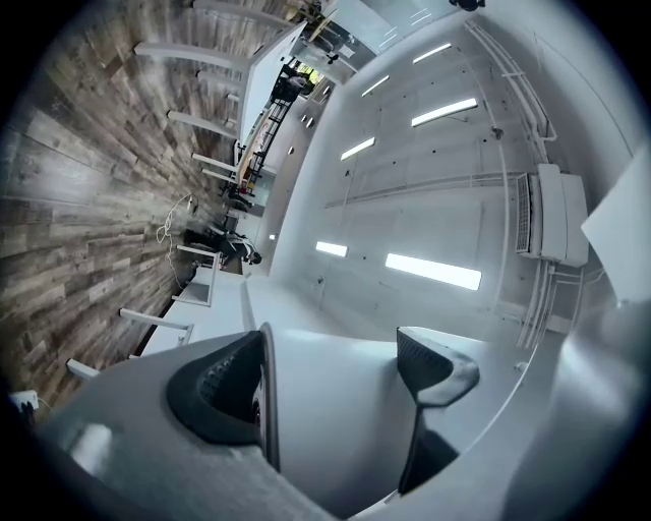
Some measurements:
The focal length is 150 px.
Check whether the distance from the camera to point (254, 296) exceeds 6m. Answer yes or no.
No.

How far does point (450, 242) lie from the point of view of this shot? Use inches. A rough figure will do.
69in.

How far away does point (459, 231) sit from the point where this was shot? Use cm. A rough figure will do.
166cm.

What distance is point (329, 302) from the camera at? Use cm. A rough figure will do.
338cm.

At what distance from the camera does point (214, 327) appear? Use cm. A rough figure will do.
172cm.

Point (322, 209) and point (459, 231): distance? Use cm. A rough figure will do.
373cm.

